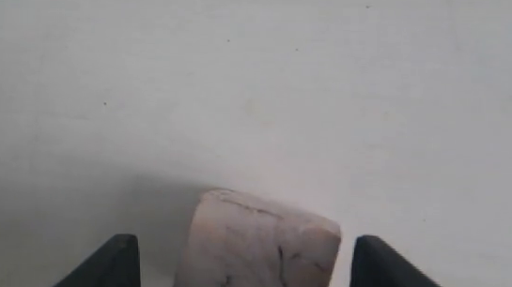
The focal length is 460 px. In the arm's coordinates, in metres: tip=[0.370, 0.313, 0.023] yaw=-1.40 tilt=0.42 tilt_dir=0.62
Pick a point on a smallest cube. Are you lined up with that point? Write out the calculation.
Smallest cube: at (254, 279)
Where the gripper would land: (249, 270)
Offset right in the picture: about 0.002 m
Offset up in the picture: about -0.002 m
Picture right, in the arm's axes = (cos(yaw), sin(yaw)) = (cos(-1.40), sin(-1.40)) = (0.170, -0.985)
Picture up, in the arm's axes = (-sin(yaw), cos(yaw)) = (0.985, 0.170)
Move = offset right * picture right + offset up * picture up = 0.002 * (0.170, -0.985) + (-0.002) * (0.985, 0.170) = (-0.002, -0.002) m
Goal = tip + move = (0.370, 0.313) + (-0.002, -0.002) = (0.368, 0.311) m
Distance to move = sqrt((-0.002)^2 + (-0.002)^2) = 0.003 m
Lined up (within 0.02 m)? 0.003 < 0.02, so yes
